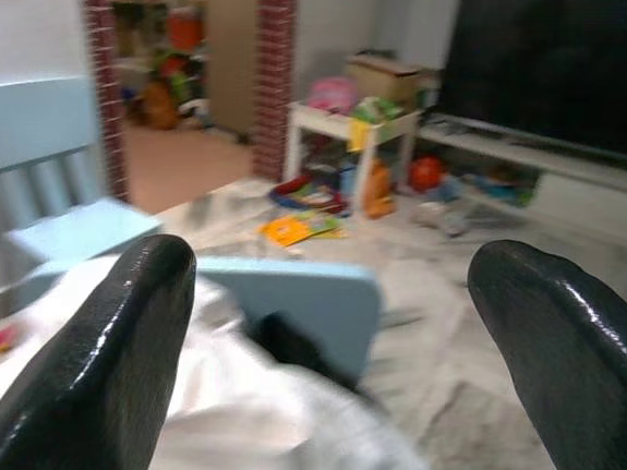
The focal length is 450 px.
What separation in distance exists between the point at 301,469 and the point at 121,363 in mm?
181

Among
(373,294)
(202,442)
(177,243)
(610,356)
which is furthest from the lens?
(373,294)

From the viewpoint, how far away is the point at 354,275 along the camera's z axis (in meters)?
0.469

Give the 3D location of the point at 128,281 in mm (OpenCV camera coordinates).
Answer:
(-32, 8, 76)

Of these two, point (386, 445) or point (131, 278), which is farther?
point (386, 445)

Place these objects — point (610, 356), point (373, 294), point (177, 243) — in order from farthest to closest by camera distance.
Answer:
1. point (373, 294)
2. point (177, 243)
3. point (610, 356)

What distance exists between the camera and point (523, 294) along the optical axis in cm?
8.3

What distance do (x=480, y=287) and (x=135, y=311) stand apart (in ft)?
0.235

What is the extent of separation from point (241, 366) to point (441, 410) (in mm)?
964

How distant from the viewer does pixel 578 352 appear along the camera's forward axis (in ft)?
0.225

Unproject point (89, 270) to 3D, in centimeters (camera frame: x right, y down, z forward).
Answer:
(-16.5, 2.7, 32.6)

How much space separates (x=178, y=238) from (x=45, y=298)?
0.242 meters

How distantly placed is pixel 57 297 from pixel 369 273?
11.71 inches

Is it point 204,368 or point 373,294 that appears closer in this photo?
point 204,368

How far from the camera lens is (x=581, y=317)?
2.68 inches

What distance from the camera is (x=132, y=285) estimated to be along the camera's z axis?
7.5 cm

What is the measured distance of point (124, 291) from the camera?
0.073 m

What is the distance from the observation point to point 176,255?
0.302 feet

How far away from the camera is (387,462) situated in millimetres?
261

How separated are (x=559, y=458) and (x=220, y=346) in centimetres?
21.9

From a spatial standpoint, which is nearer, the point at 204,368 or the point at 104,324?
the point at 104,324

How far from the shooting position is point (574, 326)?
0.069m

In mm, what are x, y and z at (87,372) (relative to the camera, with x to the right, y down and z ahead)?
(-30, 18, 59)
